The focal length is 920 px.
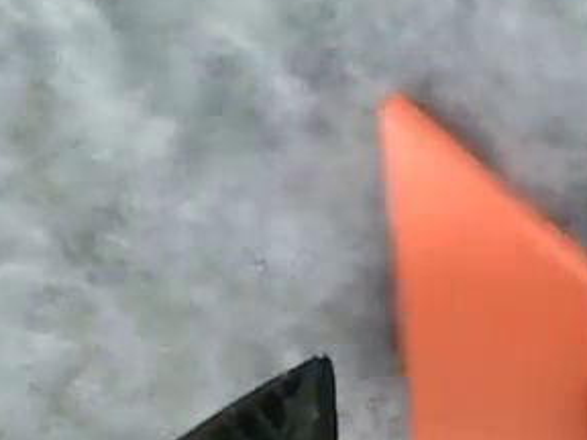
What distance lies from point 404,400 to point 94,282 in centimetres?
4.5

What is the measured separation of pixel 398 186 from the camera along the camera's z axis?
11.3 cm

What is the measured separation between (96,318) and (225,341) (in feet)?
0.057

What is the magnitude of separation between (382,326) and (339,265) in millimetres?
11

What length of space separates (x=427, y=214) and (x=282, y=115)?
0.022 meters

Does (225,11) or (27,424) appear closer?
(225,11)

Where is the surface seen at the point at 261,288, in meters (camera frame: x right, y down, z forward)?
(-0.004, 0.009, 0.124)

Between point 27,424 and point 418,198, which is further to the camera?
point 27,424

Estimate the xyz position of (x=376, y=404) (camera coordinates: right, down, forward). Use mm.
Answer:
(12, 26, 129)

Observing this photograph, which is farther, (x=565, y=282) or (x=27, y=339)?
(x=27, y=339)

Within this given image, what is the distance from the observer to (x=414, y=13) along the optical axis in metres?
0.111

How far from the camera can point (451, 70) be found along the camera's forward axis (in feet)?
0.371

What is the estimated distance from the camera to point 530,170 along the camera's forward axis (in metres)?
0.116

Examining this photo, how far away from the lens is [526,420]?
0.381 feet

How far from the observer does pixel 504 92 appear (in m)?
0.113

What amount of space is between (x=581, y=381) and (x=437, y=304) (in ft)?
0.068

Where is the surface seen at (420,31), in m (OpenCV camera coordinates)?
(0.016, -0.023, 0.112)

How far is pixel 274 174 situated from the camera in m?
0.119

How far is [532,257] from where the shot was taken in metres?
0.108

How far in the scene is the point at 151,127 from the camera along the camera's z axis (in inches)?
4.64
